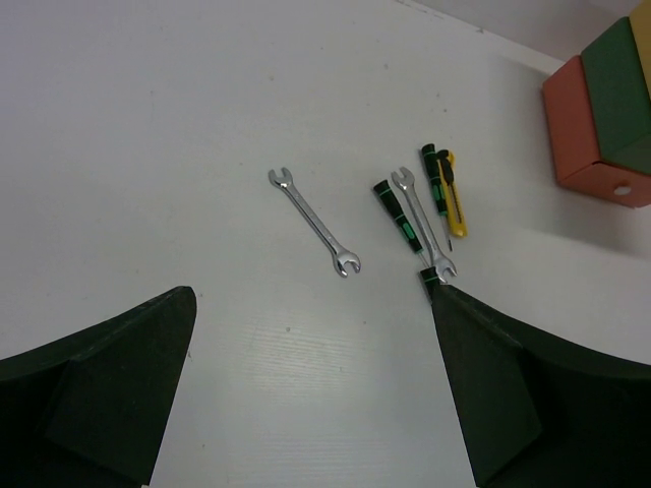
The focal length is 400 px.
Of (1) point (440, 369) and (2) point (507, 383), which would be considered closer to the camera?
(2) point (507, 383)

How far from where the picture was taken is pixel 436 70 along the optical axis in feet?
1.914

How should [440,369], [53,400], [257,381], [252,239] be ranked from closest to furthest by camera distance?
1. [53,400]
2. [257,381]
3. [252,239]
4. [440,369]

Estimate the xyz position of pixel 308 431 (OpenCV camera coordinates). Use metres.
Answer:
(-0.018, 0.169, 0.366)

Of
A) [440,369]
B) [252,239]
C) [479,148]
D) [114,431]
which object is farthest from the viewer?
[479,148]

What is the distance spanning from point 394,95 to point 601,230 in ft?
1.254

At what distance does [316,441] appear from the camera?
36.6 centimetres

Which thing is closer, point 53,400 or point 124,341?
point 53,400

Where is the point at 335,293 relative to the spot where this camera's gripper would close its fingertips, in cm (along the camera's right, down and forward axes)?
(1.3, 2.9, 26.9)

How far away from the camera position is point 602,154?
53.1 centimetres

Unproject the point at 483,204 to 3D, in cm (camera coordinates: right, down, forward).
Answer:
(20.9, -6.0, 53.2)

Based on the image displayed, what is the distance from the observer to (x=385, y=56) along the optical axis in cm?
55.4

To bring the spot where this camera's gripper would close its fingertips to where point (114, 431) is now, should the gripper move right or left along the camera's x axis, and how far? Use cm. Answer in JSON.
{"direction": "left", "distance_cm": 4.5}

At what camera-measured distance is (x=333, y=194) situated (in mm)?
455

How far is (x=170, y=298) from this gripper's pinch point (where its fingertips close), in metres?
0.050

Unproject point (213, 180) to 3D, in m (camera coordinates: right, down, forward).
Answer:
(-0.118, -0.071, 0.409)

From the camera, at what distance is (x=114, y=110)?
1.296 ft

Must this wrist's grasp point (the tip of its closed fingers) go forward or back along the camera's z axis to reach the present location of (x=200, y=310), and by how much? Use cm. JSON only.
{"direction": "forward", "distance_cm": 21.7}

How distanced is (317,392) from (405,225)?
0.212 metres

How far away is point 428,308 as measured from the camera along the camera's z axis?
17.82 inches

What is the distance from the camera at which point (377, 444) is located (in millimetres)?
385

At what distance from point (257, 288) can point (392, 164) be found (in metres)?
0.235

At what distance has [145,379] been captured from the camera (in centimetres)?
11.0

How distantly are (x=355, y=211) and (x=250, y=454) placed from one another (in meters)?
0.269

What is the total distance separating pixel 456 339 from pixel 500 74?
64.3cm

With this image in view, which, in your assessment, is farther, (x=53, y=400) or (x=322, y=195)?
(x=322, y=195)

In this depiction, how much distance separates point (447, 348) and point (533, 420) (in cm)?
5.7
